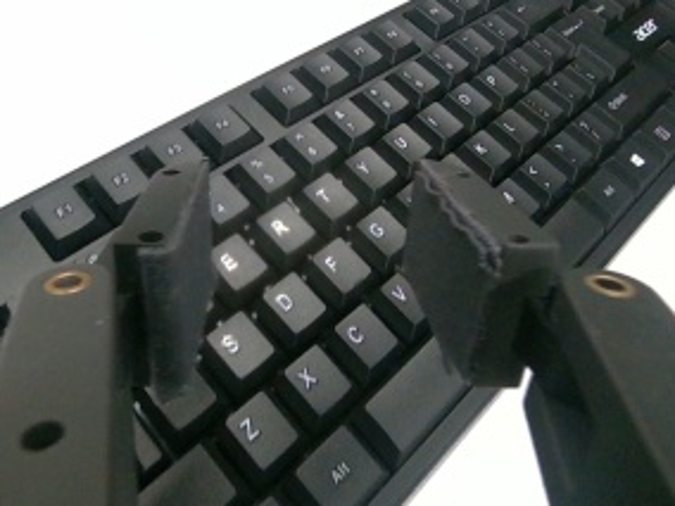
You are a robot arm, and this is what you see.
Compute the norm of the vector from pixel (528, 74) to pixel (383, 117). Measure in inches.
about 2.8 in
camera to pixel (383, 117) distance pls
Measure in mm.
about 184 mm
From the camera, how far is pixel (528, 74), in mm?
about 215 mm
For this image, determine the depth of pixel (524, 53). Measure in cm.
about 22.0 cm
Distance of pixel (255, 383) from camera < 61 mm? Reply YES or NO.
NO
